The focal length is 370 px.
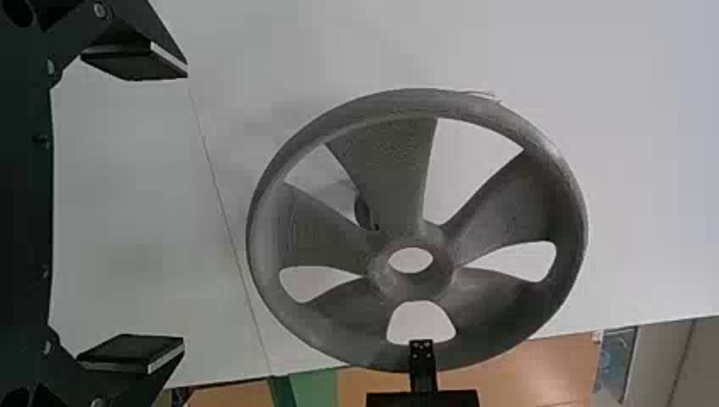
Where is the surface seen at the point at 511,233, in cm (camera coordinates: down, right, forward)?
(2.3, 13.1, 31.3)

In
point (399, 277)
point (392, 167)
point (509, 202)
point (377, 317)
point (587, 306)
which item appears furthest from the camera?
point (587, 306)

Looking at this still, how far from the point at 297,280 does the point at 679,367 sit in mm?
2565

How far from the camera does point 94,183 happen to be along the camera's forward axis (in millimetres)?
431

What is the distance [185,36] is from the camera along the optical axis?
1.225ft

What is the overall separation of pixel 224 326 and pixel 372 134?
0.401 meters

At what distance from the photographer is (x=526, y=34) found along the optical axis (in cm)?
39.2

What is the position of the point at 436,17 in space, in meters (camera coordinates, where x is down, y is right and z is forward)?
(-0.197, 0.082, 0.380)

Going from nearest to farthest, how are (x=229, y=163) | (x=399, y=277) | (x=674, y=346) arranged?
(x=399, y=277) → (x=229, y=163) → (x=674, y=346)

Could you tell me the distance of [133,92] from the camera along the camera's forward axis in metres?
0.393

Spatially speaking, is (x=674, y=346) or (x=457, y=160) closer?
(x=457, y=160)

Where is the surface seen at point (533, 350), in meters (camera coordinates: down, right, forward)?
(0.528, 0.640, 1.331)

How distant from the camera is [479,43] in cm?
39.3

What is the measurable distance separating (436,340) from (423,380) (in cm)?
21.9

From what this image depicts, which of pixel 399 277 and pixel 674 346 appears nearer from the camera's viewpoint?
pixel 399 277

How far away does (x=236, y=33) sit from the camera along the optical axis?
375 millimetres

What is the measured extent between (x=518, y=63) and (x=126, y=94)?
430 mm

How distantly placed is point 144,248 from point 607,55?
601 millimetres

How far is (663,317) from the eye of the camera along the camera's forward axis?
569 mm

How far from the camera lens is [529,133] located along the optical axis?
0.788 ft

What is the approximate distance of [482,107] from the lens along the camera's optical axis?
0.755 ft

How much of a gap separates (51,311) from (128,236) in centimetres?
17.4
